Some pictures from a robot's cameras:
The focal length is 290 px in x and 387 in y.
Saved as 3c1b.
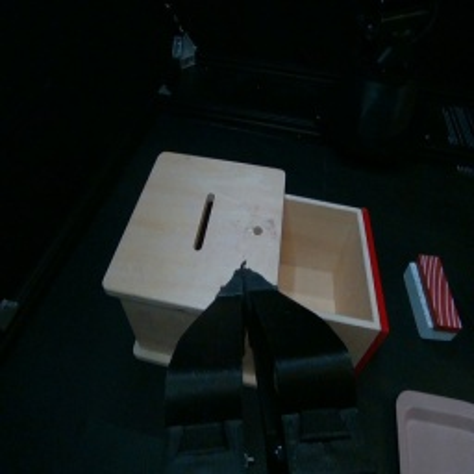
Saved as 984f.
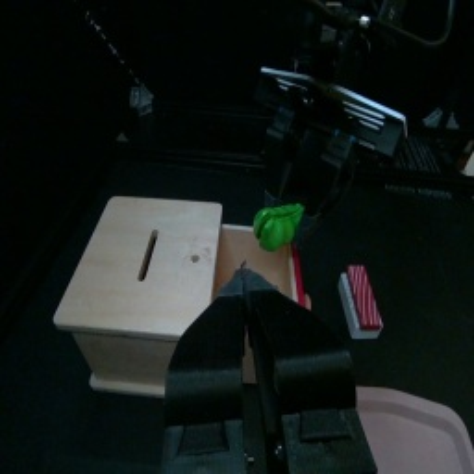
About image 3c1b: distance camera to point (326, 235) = 34.3 cm.
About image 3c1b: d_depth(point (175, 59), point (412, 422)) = 38.9 cm.
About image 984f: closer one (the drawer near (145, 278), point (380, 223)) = The drawer near (145, 278).
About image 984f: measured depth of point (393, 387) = 35.5 cm.
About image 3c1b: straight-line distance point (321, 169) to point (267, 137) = 11.2 cm.
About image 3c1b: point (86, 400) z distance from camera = 30.8 cm.
